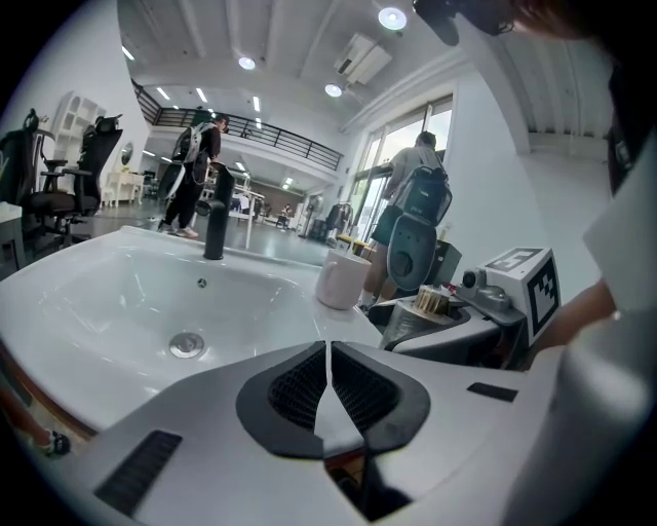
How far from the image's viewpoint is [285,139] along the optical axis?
14.420ft

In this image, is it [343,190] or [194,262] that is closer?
[194,262]

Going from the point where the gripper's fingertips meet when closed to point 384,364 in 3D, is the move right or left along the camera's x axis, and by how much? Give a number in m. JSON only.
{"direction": "right", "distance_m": 0.020}

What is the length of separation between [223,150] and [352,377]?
21.666 feet

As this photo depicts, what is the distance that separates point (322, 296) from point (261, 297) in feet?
0.374

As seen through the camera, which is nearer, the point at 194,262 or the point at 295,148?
the point at 194,262

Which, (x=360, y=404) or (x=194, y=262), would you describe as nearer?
(x=360, y=404)

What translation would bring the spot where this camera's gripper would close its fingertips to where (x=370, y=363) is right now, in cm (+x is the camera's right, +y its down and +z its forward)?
(1.4, -0.4, -4.1)

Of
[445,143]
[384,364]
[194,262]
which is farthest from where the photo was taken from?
[445,143]

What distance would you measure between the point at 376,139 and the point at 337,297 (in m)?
5.998

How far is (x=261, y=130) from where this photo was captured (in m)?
4.065

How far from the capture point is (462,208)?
5.341 ft

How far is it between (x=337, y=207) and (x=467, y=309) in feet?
15.935

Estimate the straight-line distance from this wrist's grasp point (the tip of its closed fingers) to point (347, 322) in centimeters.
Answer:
15.0

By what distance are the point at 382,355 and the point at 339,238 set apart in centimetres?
239.0

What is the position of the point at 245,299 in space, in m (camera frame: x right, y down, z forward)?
(-0.147, 0.063, 0.259)

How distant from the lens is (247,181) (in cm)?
476.0

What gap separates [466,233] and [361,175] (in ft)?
12.924

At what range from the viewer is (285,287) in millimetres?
305

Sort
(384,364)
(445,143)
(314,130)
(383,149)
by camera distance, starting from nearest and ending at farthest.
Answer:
(384,364)
(445,143)
(383,149)
(314,130)

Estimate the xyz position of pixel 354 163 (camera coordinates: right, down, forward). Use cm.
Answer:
(94.0, -342.5, 468.5)

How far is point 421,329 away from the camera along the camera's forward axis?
0.114m

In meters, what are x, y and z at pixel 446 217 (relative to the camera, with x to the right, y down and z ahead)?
(1.691, -0.674, 1.839)

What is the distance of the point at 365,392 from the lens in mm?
64

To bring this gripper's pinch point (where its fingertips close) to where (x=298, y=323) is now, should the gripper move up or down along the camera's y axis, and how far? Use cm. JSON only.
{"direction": "down", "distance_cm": 3.8}

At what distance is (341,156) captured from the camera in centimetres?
522.7

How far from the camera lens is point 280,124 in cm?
411.6
